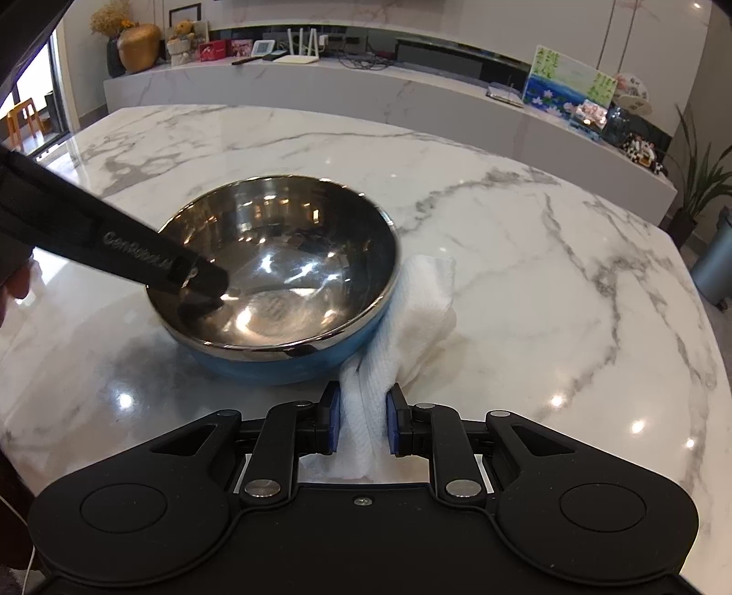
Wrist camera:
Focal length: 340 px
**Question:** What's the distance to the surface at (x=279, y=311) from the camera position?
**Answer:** Estimated at 7.3 in.

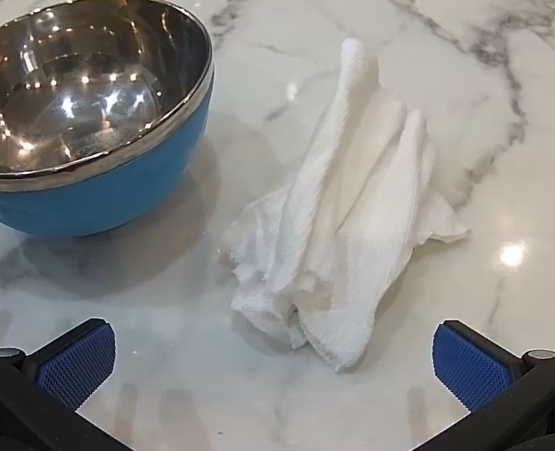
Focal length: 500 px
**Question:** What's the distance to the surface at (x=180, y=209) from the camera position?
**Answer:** Estimated at 9.5 in.

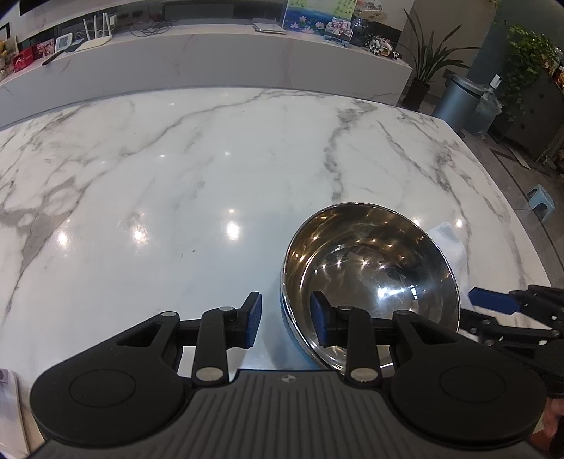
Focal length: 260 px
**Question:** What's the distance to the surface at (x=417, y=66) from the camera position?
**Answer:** Estimated at 52.9 in.

